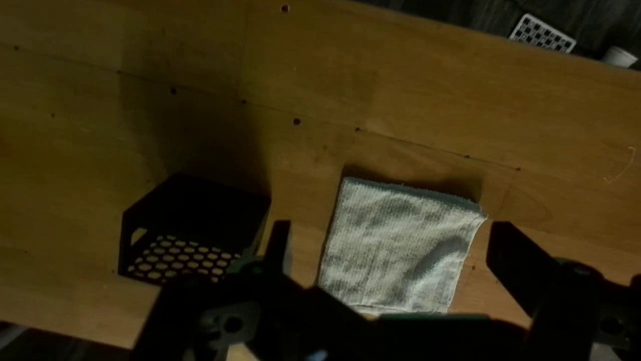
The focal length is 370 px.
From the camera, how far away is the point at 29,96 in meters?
0.477

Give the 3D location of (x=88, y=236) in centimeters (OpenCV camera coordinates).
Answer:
(-34.7, 8.0, 54.8)

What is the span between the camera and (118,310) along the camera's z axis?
0.594 metres

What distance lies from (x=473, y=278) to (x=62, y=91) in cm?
61.2

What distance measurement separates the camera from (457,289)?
54.0cm

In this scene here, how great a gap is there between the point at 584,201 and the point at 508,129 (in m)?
0.148

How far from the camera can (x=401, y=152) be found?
1.547 feet

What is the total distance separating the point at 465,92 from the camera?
1.444ft

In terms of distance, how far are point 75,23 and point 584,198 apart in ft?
2.206

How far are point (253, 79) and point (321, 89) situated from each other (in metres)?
0.084

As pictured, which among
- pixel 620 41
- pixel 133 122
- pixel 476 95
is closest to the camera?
pixel 476 95

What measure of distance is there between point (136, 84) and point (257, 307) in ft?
1.461

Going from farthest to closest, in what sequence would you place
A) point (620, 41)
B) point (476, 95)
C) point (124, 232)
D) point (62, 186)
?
point (620, 41), point (62, 186), point (476, 95), point (124, 232)

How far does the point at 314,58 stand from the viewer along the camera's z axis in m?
0.437

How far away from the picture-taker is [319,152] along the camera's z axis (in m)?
0.478

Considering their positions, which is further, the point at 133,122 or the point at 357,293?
the point at 357,293

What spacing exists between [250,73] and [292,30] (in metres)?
0.072

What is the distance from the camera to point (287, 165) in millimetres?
488

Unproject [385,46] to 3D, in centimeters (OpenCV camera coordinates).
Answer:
(7.4, -15.8, 42.8)

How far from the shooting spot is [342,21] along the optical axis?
1.382ft

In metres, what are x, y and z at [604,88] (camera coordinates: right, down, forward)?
(0.329, -0.109, 0.429)

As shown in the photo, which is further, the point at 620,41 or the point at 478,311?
the point at 620,41

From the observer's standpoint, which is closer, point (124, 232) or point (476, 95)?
point (124, 232)
